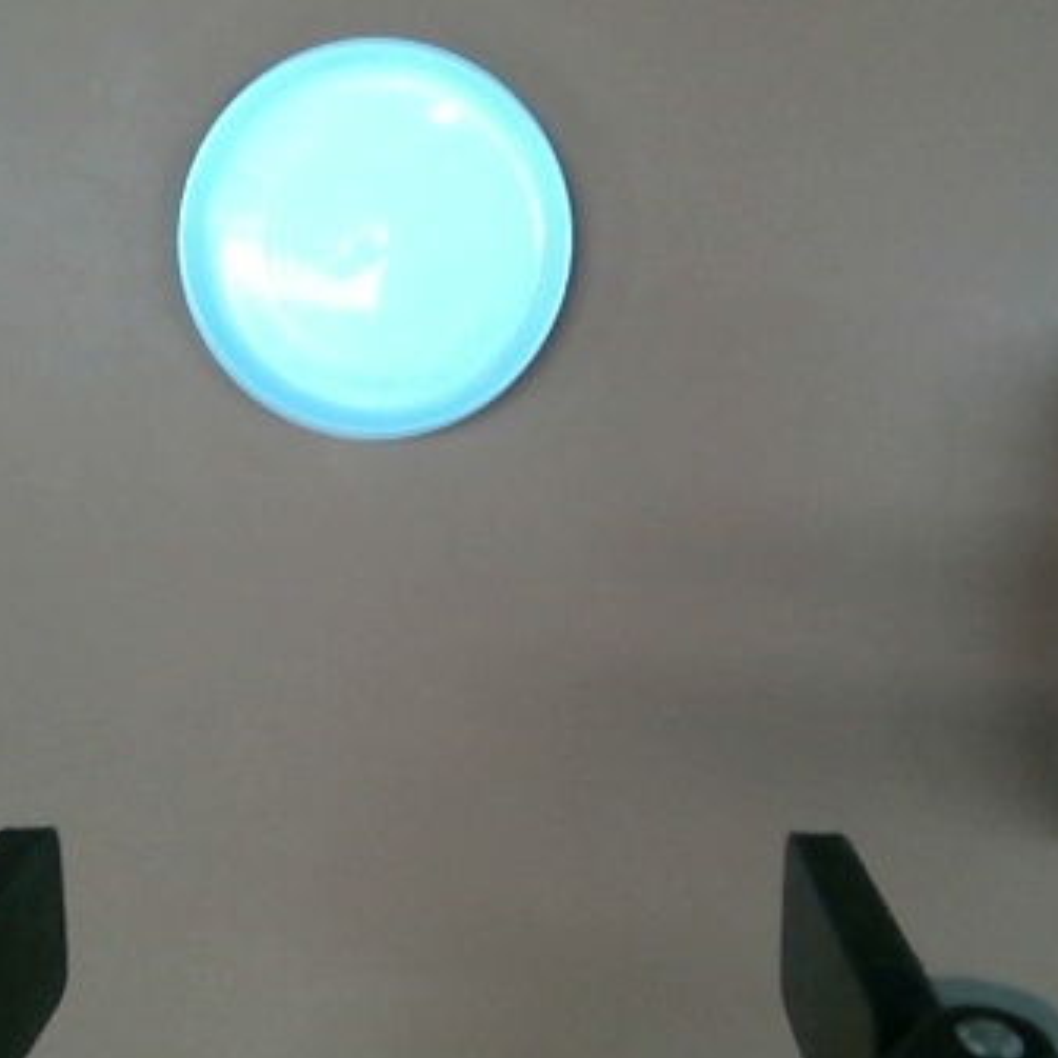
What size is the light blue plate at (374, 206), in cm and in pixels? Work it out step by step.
Physical size ≈ 18.7 cm
Edge pixels: (375, 39), (375, 437)
Size in the image = 437 - 39 = 398 px
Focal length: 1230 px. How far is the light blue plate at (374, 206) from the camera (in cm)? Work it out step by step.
Depth = focal length · physical size / size in the image = 1230 · 18.7 / 398 = 57.8 cm
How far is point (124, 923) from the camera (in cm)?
60.8
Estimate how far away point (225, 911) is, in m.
0.61
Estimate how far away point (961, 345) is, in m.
0.59
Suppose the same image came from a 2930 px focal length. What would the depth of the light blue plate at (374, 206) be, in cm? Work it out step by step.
Depth = focal length · physical size / size in the image = 2930 · 18.7 / 398 = 137.7 cm
